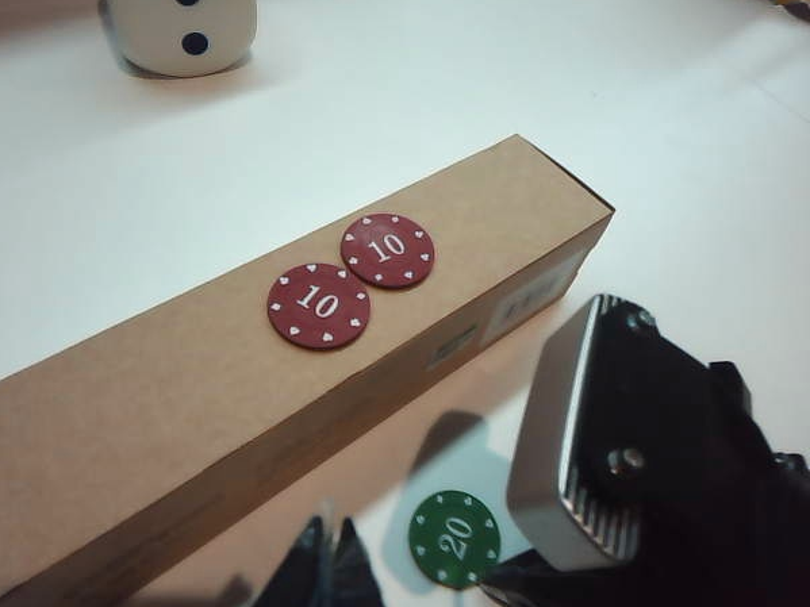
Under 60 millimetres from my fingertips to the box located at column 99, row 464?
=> No.
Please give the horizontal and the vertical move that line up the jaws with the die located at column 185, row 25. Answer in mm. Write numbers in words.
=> Left: one hundred fourteen millimetres, up: forty-three millimetres.
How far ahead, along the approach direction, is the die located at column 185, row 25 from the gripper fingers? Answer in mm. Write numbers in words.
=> Three hundred thirty-three millimetres.
